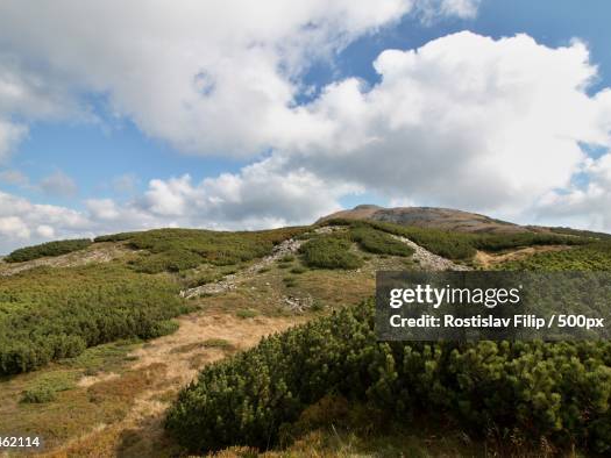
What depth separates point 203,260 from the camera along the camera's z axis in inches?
1347

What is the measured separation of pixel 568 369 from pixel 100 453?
29.2ft

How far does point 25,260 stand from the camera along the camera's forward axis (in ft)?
117

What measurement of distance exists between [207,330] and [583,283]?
556 inches

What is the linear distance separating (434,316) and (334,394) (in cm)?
233

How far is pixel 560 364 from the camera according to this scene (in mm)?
5411

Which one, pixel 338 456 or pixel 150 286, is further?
pixel 150 286

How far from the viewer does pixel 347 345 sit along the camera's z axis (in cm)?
760

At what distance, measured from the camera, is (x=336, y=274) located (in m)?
26.0

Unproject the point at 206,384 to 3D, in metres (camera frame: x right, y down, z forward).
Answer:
(-2.24, 3.53, 9.12)

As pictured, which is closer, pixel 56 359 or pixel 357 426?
pixel 357 426

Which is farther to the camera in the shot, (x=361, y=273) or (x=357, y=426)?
(x=361, y=273)

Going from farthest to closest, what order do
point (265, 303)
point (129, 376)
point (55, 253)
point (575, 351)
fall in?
1. point (55, 253)
2. point (265, 303)
3. point (129, 376)
4. point (575, 351)

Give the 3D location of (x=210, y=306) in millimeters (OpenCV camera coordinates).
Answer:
(-4839, 3946, 20454)

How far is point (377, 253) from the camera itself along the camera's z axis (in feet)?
103

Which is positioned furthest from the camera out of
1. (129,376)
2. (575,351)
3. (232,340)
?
(232,340)

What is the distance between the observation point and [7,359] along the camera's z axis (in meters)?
13.5

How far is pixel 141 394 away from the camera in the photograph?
1179 cm

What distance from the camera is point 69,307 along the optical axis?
18440 millimetres

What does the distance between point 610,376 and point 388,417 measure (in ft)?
10.5

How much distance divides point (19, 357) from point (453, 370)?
14.2m

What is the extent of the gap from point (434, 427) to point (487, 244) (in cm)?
3664

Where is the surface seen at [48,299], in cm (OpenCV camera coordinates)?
(-1358, 374, 2142)
